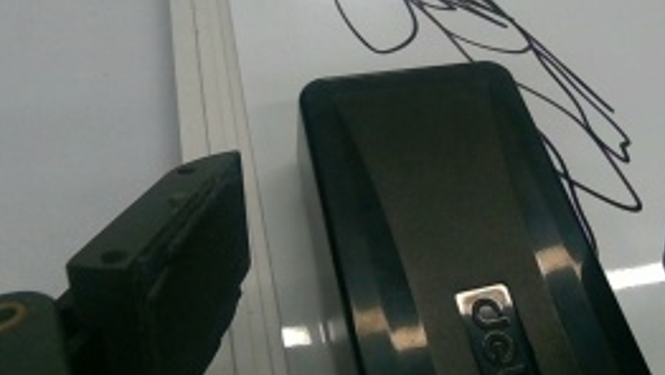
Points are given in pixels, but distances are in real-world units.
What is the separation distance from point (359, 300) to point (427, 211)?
0.022 metres

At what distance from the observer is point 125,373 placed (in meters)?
0.068

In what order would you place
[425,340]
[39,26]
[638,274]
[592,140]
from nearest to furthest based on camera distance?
[425,340] < [638,274] < [592,140] < [39,26]

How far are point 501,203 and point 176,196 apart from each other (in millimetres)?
59

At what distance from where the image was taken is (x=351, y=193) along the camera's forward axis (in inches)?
4.12

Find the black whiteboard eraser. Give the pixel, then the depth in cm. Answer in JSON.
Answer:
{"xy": [473, 302], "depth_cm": 9.4}

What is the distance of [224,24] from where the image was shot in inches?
6.53

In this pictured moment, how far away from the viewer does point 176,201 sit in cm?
7.9

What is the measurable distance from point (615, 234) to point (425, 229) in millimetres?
70

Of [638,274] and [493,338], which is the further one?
[638,274]

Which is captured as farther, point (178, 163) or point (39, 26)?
point (39, 26)

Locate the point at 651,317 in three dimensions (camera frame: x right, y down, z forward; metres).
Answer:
(0.079, 0.033, 0.128)

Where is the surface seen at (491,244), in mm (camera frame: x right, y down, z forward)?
(30, 11, 100)

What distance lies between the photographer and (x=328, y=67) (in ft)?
0.539

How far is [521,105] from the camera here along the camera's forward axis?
117 mm

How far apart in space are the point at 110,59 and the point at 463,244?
12.5 centimetres

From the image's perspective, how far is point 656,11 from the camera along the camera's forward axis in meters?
0.182

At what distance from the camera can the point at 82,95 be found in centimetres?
16.5
